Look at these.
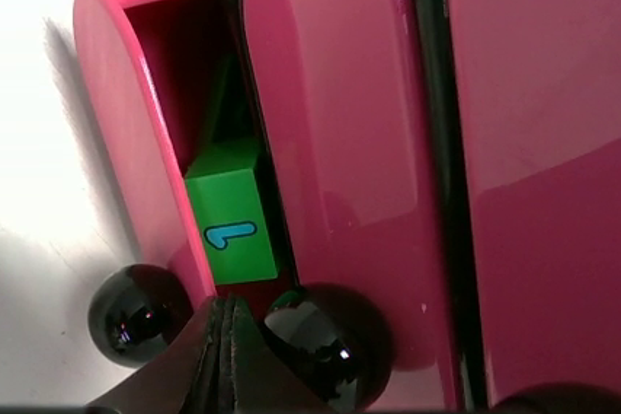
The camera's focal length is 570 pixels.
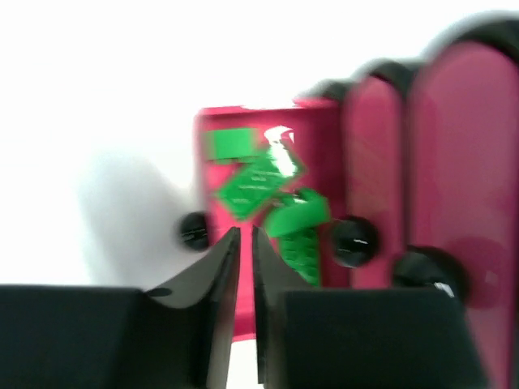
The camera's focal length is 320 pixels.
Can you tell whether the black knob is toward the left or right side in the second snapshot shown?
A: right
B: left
A

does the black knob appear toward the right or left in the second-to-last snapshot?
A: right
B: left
B

